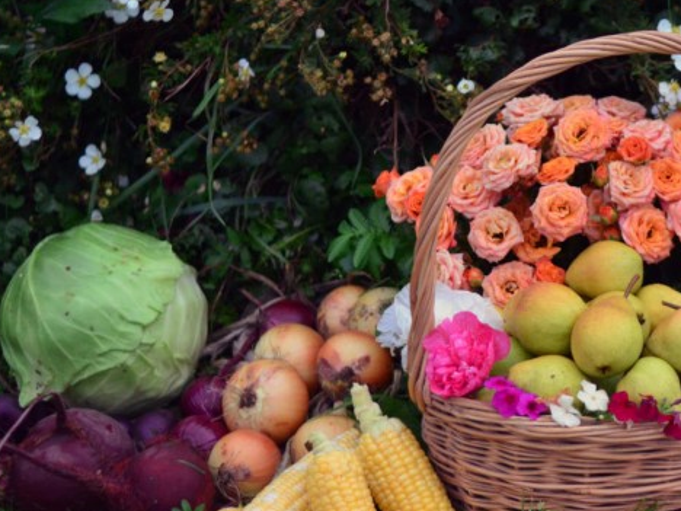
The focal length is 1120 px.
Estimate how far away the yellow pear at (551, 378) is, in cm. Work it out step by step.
Edges: (508, 378), (585, 378)
Physical span: about 19.1 cm
Span in pixels = 585 - 508 = 77 px
Depth = focal length * physical span / span in pixels = 1120 * 19.1 / 77 = 277.8 cm
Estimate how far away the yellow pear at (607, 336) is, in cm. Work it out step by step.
Edges: (608, 294), (607, 379)
Physical span: about 20.6 cm
Span in pixels = sqrt((608 - 607)^2 + (379 - 294)^2) = 85 px
Depth = focal length * physical span / span in pixels = 1120 * 20.6 / 85 = 271.4 cm
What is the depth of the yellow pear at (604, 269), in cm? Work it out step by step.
Edges: (565, 272), (644, 271)
Physical span: about 20.7 cm
Span in pixels = sqrt((644 - 565)^2 + (272 - 271)^2) = 79 px
Depth = focal length * physical span / span in pixels = 1120 * 20.7 / 79 = 293.5 cm
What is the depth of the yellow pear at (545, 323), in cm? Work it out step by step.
Edges: (505, 307), (585, 307)
Physical span: about 20.4 cm
Span in pixels = 585 - 505 = 80 px
Depth = focal length * physical span / span in pixels = 1120 * 20.4 / 80 = 285.6 cm
